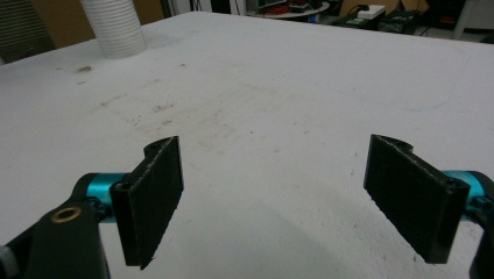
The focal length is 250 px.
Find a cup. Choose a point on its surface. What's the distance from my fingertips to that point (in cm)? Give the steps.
Where the fingertips would meet: pixel (266, 154), depth ≈ 11.2 cm
Cup: pixel (115, 27), depth ≈ 37.3 cm
Forward = object depth - fingertip depth = 37.3 - 11.2 = 26.1 cm
Right of the fingertips ≈ -20.3 cm
Down from the fingertips ≈ -17.3 cm
Distance = √(forward² + right² + down²) = √(26.1² + (-20.3)² + (-17.3)²) = 37.3 cm
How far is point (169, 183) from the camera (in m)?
0.09
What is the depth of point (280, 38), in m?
0.40
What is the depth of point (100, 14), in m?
0.36
